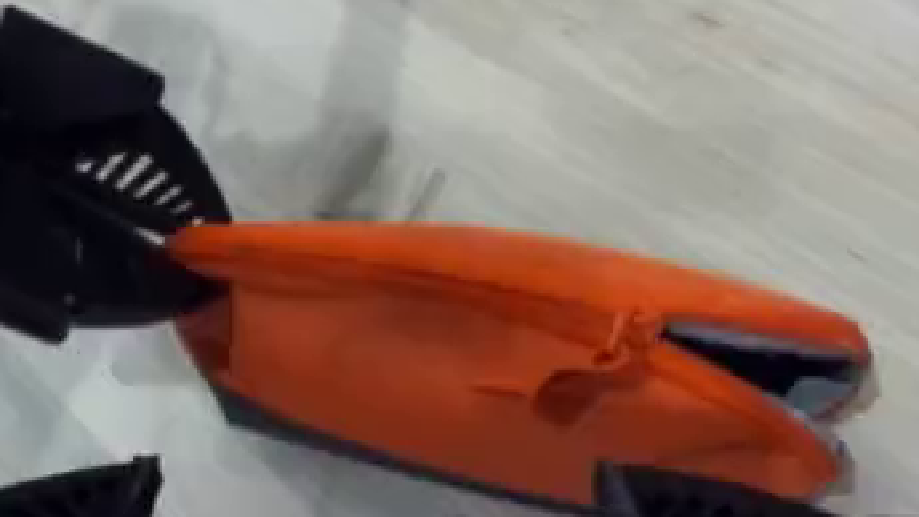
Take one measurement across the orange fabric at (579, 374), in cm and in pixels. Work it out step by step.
Actual size ≈ 18.1 cm
Endpoints: (231, 295), (805, 426)
Size in the image = sqrt((805 - 231)^2 + (426 - 295)^2) = 589 px
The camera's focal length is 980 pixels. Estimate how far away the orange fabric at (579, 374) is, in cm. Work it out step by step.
Distance = focal length * actual size / size in the image = 980 * 18.1 / 589 = 30.1 cm
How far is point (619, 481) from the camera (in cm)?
16.4
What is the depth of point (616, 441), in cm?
27.2
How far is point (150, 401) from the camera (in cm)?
42.7
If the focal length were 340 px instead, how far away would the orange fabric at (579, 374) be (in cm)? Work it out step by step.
Distance = focal length * actual size / size in the image = 340 * 18.1 / 589 = 10.4 cm
